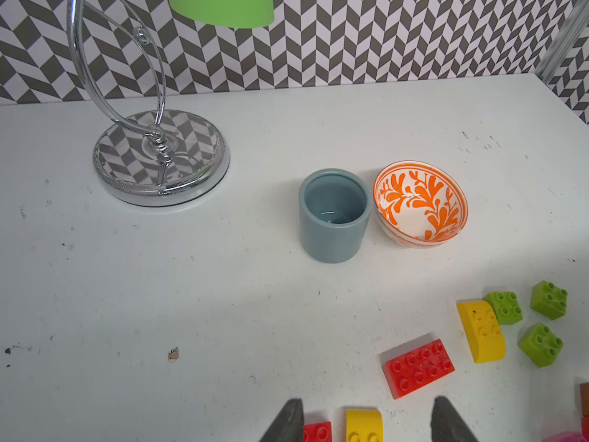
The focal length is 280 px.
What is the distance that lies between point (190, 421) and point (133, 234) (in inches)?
7.91

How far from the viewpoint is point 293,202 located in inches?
15.13

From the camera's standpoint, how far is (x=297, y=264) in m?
0.331

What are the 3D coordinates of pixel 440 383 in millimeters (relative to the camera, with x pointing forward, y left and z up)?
(248, -146, -153)

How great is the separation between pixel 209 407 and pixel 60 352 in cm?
14.1

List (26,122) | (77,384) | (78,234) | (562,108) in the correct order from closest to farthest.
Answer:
(77,384), (78,234), (26,122), (562,108)

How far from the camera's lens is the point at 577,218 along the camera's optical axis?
360 mm

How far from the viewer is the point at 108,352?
0.944ft

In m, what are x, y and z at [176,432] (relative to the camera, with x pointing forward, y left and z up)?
(0.247, 0.096, -0.166)

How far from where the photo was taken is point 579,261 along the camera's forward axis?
1.044ft

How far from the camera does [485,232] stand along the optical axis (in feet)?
1.147

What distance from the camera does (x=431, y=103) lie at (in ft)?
1.716

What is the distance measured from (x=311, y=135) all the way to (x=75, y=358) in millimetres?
371

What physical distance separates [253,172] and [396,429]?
1.094ft

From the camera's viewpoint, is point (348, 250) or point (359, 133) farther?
point (359, 133)

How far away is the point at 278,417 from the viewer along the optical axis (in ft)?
0.258

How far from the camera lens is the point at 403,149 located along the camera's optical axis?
44.7 centimetres

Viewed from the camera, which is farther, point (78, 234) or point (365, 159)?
point (365, 159)

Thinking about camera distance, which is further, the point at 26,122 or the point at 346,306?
the point at 26,122

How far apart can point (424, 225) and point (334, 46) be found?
34.9 centimetres

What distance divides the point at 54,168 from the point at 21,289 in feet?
0.501

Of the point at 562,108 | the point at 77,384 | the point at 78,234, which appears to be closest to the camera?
the point at 77,384

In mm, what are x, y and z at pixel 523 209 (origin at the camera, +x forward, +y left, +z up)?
(373, -352, 20)
